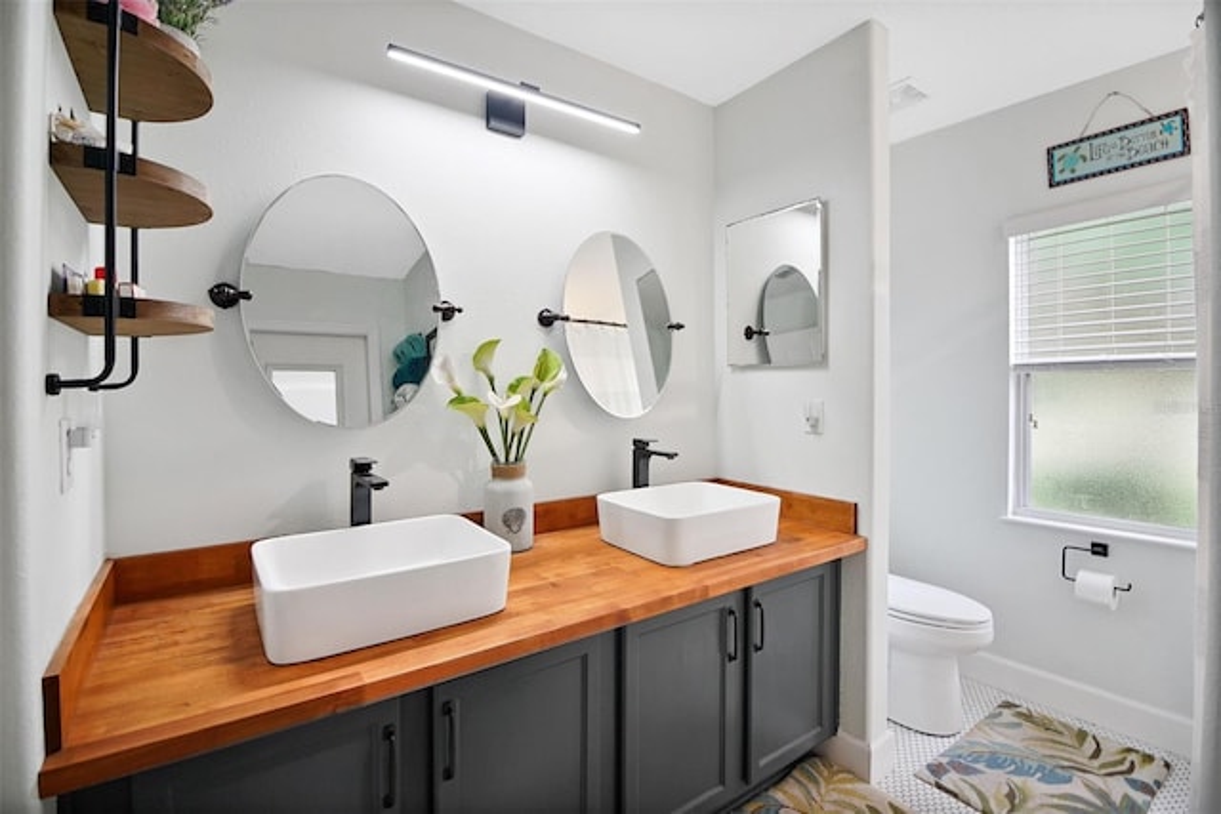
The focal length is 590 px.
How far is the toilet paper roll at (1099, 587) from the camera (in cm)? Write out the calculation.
Edge pixels: (1074, 592), (1118, 592)
Real size ≈ 17.1 cm
Apparent size = 1118 - 1074 = 44 px
Distance from the camera = focal length × real size / apparent size = 590 × 17.1 / 44 = 229.3 cm
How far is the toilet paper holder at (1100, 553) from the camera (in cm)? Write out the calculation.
Edge pixels: (1060, 571), (1133, 586)
Real size ≈ 29.6 cm
Apparent size = √((1133 - 1060)² + (586 - 571)²) = 75 px
Distance from the camera = focal length × real size / apparent size = 590 × 29.6 / 75 = 232.9 cm
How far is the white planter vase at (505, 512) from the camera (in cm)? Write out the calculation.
Edge pixels: (511, 463), (513, 551)
Real size ≈ 26.4 cm
Apparent size = √((513 - 511)² + (551 - 463)²) = 88 px
Distance from the camera = focal length × real size / apparent size = 590 × 26.4 / 88 = 177.0 cm
